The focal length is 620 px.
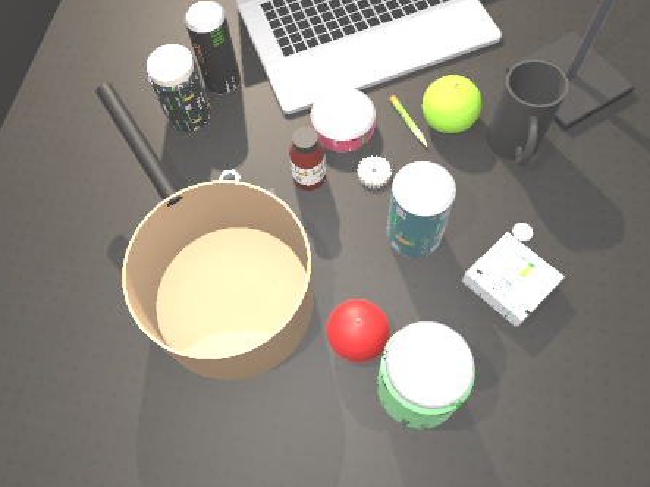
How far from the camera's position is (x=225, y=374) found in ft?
2.237

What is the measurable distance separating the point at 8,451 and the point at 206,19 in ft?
1.839

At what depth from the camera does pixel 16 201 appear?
32.15 inches

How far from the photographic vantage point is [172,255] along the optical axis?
0.764 metres

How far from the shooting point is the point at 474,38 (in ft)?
2.903

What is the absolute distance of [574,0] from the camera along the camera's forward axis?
921mm

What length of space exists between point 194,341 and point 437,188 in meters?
0.328

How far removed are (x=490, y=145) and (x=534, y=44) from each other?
186 mm

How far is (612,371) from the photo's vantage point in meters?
0.708

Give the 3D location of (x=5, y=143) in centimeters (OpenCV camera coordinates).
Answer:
(-46.1, -14.4, 85.7)

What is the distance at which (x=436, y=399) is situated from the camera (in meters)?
0.581

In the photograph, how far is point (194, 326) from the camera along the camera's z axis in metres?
0.736

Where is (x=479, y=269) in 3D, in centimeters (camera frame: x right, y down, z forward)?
(17.4, 2.8, 72.9)

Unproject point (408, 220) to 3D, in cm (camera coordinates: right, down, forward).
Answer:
(8.9, -2.5, 67.9)

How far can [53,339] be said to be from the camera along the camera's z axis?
2.420 ft

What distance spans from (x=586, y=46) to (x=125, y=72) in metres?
0.629
